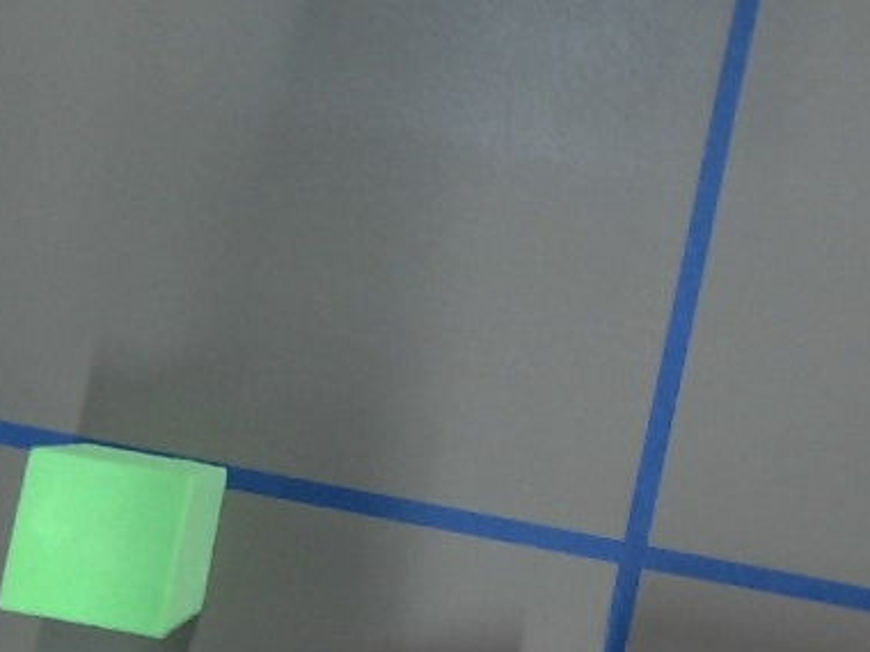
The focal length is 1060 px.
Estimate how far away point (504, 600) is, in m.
0.447
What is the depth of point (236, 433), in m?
0.448
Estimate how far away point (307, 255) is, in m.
0.450
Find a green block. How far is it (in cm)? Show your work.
Position in the image: (115, 522)
Edge pixels: (18, 521), (209, 556)
Span in pixels = √((209 - 18)² + (556 - 521)²) = 194 px
True span ≈ 7.4 cm
Depth = focal length × true span / span in pixels = 1060 × 7.4 / 194 = 40.4 cm
